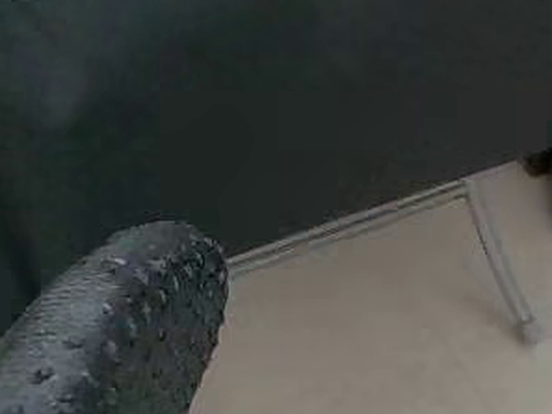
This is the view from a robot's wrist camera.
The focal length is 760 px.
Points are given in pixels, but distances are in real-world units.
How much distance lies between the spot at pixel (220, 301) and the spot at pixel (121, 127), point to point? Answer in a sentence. It's about 15.8cm.
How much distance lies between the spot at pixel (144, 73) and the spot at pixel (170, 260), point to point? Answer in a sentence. It's about 16.5cm.
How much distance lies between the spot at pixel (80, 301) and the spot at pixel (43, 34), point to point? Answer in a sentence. It's about 17.0cm.
